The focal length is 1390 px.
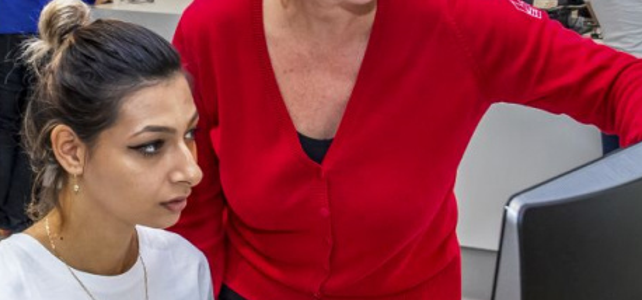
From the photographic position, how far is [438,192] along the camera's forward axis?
1685mm

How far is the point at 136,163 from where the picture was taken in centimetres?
158

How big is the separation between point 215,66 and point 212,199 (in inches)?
7.2

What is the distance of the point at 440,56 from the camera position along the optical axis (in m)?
1.64

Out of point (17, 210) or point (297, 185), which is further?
point (17, 210)

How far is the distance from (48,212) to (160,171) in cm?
20

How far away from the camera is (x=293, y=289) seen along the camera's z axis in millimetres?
1704

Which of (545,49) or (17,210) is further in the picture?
(17,210)

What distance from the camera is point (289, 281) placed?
1698mm

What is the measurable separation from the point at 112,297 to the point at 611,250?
864 mm

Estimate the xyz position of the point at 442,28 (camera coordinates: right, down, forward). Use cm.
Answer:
(14, -14, 164)

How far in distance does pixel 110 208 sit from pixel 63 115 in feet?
0.41

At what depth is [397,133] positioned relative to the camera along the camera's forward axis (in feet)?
5.38

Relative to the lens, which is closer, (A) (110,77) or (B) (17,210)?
(A) (110,77)

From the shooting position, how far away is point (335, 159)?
164 centimetres

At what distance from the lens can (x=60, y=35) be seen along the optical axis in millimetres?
1687

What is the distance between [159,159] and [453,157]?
36 centimetres

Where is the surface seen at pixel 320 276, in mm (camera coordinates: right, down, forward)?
(-1, 153, 1677)

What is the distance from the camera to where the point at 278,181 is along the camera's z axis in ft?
5.44

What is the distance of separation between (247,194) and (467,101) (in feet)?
0.94

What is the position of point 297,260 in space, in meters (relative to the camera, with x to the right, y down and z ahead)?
(-0.03, 0.13, 1.69)
